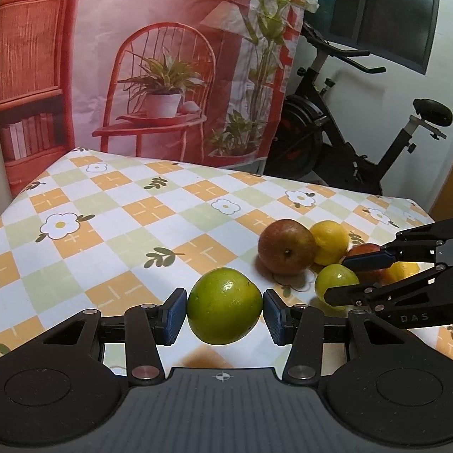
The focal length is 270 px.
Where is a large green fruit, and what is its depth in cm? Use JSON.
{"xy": [225, 297], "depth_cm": 13.7}
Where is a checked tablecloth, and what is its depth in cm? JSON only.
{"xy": [129, 219], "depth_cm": 33.3}
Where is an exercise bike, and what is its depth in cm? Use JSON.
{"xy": [340, 158], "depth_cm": 122.6}
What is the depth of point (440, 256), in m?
0.164
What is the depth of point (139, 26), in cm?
56.0
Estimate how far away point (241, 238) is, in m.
0.342
